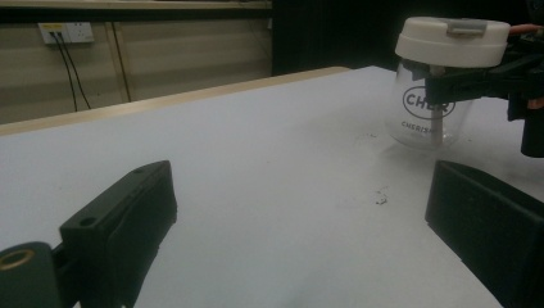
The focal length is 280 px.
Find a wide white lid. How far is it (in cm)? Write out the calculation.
Position in the image: (458, 42)
Edge pixels: (451, 65), (453, 19)
Apparent span = √((453 − 451)² + (65 − 19)²) = 46 px
Actual span ≈ 3.6 cm
Distance from the camera = focal length × actual span ÷ apparent span = 280 × 3.6 ÷ 46 = 21.9 cm
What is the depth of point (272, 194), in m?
0.244
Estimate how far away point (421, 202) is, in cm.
24.5
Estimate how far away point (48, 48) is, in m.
1.096
